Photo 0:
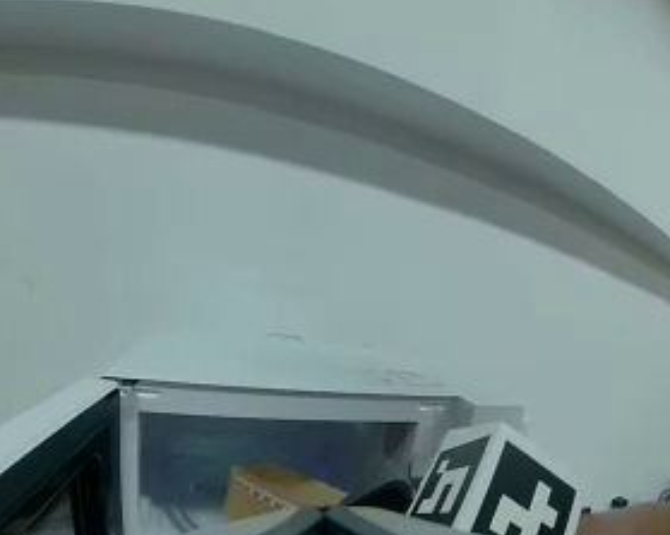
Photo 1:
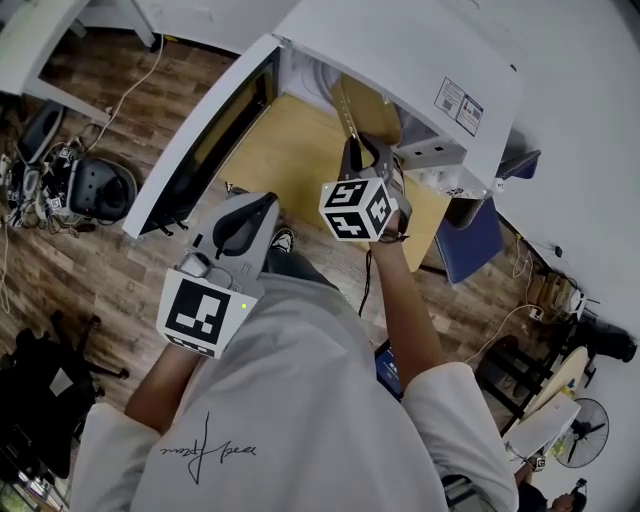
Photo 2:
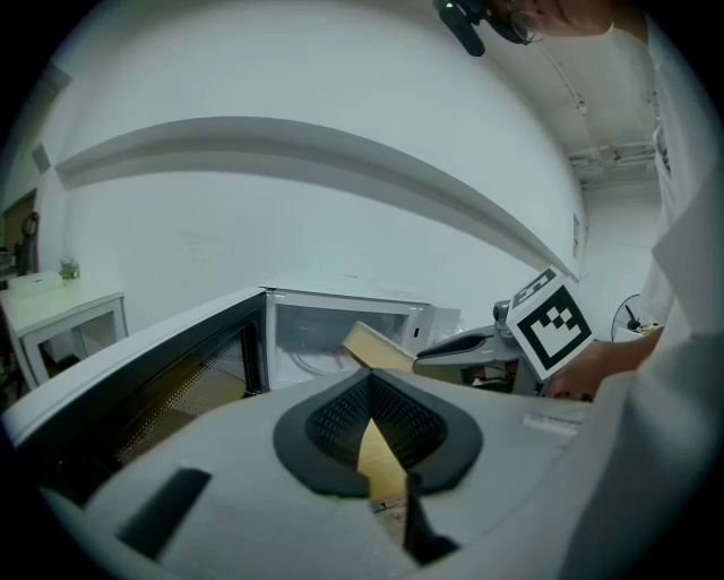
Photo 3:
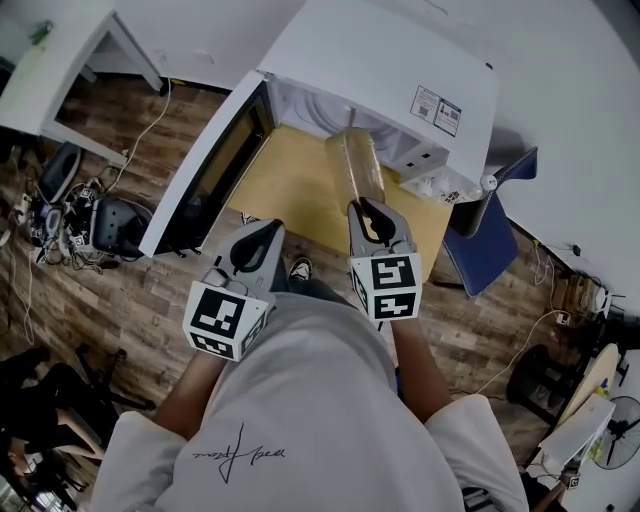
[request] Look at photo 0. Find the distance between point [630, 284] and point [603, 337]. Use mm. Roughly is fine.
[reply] Approximately 258 millimeters
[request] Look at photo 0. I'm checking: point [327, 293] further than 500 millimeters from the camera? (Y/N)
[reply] Y
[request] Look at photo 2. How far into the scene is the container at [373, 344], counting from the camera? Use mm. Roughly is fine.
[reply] Approximately 250 millimeters
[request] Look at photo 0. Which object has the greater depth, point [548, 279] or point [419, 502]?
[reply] Point [548, 279]
